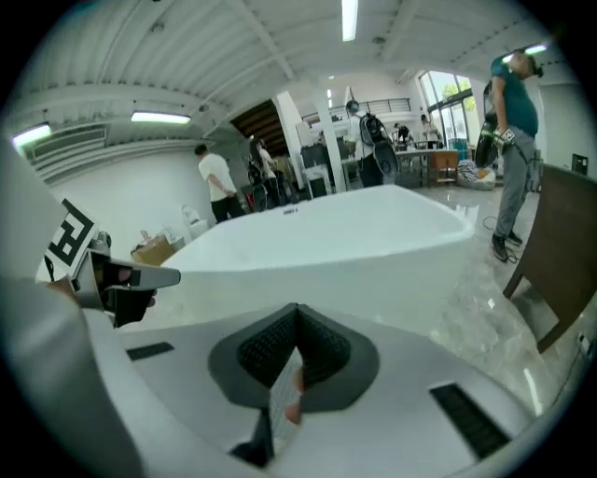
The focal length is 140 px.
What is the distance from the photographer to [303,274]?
1.154 feet

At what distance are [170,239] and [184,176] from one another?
180.6 cm

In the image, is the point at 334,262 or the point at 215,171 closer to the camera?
the point at 334,262

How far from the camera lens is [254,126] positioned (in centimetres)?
330.4

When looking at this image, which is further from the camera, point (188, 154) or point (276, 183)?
point (188, 154)

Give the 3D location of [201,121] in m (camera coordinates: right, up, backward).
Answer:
(-2.282, 2.699, -2.389)

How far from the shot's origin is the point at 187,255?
811 mm

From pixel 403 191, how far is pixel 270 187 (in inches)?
80.69

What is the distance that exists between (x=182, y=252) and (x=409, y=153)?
3613mm

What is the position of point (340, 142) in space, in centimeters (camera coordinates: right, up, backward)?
(89.2, 196.4, -257.9)

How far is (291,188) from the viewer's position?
3221 millimetres

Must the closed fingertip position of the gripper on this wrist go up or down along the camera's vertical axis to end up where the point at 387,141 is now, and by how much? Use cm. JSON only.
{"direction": "up", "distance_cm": 121.7}

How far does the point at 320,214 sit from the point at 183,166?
4133 millimetres

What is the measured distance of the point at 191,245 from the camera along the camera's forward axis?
2.920 feet

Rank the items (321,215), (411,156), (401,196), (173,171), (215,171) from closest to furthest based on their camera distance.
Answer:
(401,196) → (321,215) → (215,171) → (411,156) → (173,171)

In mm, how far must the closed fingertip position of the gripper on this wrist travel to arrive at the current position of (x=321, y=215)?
829

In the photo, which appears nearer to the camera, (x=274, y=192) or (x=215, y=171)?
(x=215, y=171)

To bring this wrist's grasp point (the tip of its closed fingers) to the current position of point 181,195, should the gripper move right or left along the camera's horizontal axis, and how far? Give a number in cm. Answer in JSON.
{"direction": "left", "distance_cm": 296.0}

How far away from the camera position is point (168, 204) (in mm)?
2568

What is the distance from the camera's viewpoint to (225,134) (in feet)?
11.465

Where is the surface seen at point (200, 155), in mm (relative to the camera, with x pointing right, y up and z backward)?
(-1375, 1124, -1576)

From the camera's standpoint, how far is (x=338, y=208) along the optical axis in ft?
2.829

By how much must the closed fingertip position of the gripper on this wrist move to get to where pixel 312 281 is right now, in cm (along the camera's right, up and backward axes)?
(4.2, -6.6, -24.9)

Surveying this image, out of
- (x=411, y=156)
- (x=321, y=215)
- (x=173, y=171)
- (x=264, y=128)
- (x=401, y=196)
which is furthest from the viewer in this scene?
(x=264, y=128)

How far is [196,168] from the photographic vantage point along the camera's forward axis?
3292 mm

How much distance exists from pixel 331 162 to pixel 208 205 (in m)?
3.565

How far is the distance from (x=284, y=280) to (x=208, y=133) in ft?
14.454
